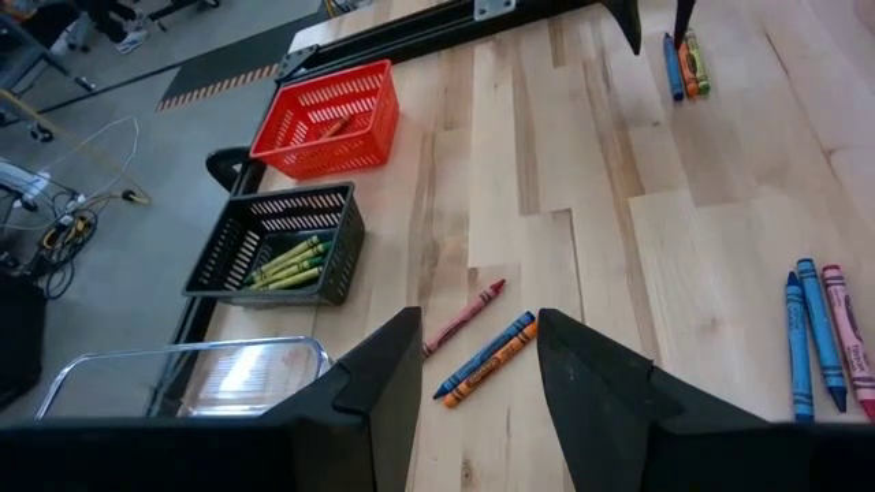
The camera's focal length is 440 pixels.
Question: Measured horizontally, which is nearer the right border of the photo: the pink crayon @ column 834, row 279 or the blue crayon @ column 527, row 319?
Answer: the pink crayon

Question: If the image were flipped horizontally, which would be further left, the pink crayon @ column 834, row 279 or the blue crayon @ column 527, row 319?
Answer: the pink crayon

Question: If y grows downward from the top of the photo, does the orange crayon @ column 462, row 390 have a smaller y than the red crayon @ column 475, row 306?
Answer: no

